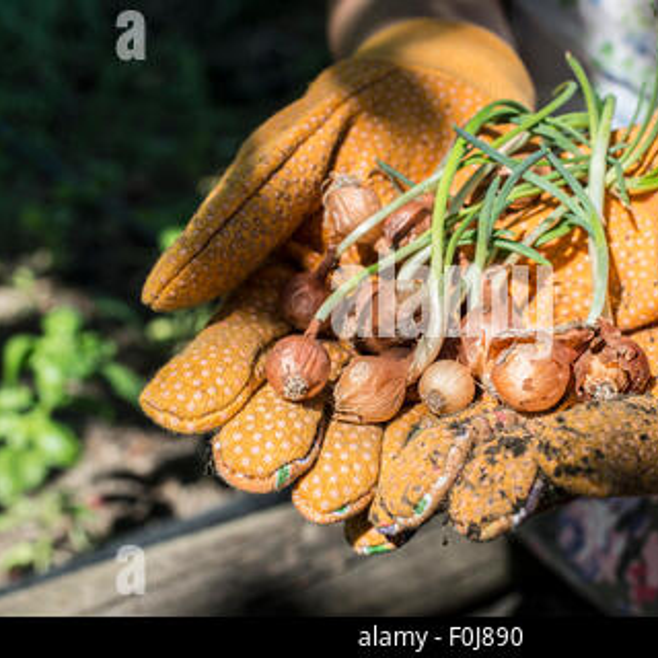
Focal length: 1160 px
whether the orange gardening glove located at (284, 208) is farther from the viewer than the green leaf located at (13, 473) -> No
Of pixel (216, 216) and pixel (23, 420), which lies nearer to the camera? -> Pixel (216, 216)
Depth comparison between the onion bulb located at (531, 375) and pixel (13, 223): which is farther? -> Pixel (13, 223)
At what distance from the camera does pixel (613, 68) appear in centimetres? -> 49.0 centimeters
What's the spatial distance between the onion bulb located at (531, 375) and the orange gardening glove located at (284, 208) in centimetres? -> 10.4 centimeters
